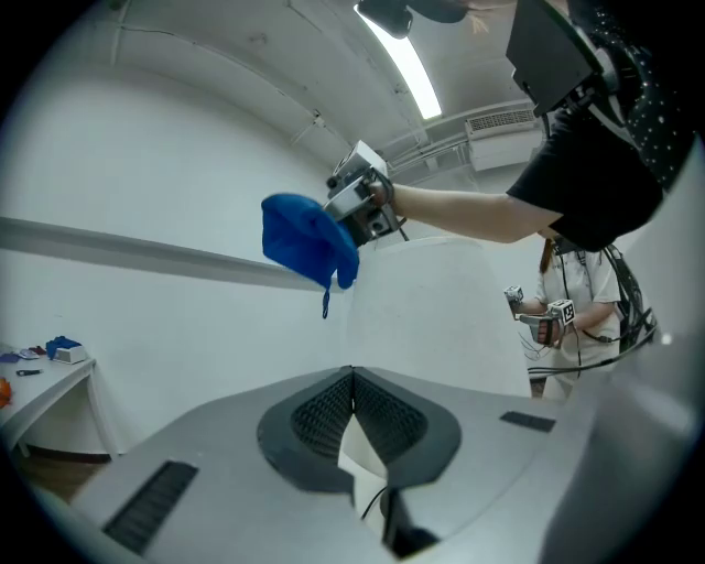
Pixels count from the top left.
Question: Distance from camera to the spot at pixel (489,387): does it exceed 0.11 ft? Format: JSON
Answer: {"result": true}

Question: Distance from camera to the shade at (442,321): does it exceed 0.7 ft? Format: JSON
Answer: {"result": false}

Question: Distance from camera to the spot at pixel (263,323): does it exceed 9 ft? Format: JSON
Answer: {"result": false}

